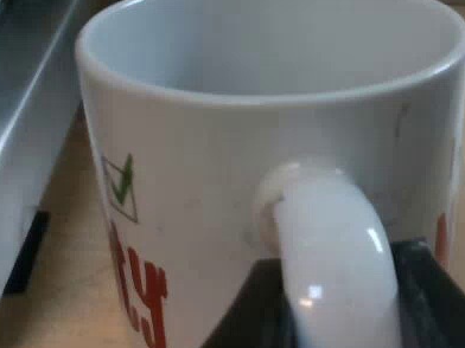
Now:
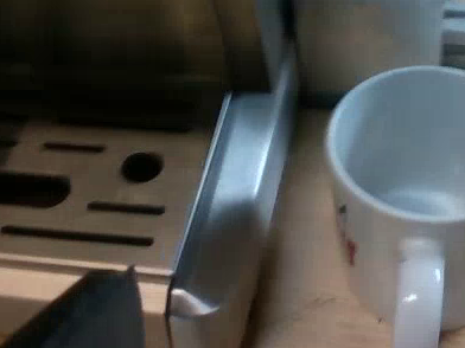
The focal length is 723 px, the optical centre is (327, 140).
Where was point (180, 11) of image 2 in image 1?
out of view
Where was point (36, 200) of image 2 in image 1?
out of view
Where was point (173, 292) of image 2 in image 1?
out of view
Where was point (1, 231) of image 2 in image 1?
out of view
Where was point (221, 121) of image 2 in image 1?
out of view
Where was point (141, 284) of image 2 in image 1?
out of view
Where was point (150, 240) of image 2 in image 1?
out of view
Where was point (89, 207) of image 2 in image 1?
out of view
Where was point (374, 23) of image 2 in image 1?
out of view
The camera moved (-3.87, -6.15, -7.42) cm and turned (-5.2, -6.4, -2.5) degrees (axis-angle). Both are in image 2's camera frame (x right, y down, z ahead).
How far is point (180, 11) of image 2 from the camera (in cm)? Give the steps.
In image 1: out of view, so can't triangulate
Estimated depth ~ 32.6 cm
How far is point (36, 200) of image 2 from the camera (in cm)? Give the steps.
In image 1: out of view, so can't triangulate
Estimated depth ~ 32.3 cm
